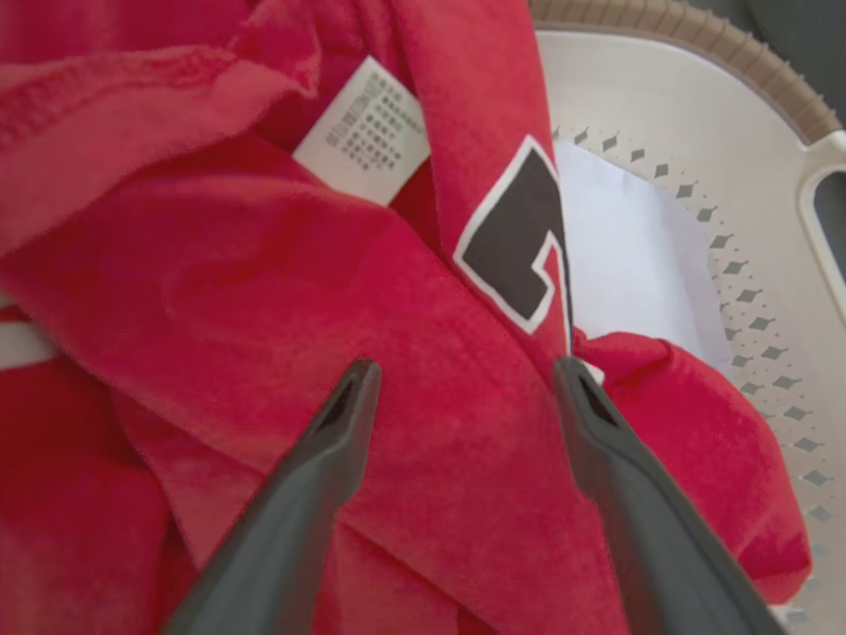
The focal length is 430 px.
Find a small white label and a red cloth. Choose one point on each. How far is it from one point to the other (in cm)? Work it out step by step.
Small white label: at (364, 146), depth: about 10.8 cm
Red cloth: at (199, 239), depth: about 9.1 cm
Gap in the image plane: about 4.1 cm
Depth gap = 10.8 - 9.1 = 1.7 cm
Straight-line distance = sqrt(gap in the image plane^2 + depth gap^2) = sqrt(4.1^2 + 1.7^2) = 4.4 cm
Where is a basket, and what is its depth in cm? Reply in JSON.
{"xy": [678, 98], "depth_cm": 15.8}
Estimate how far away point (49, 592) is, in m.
0.08
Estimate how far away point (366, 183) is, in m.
0.11
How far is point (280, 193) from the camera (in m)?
0.10
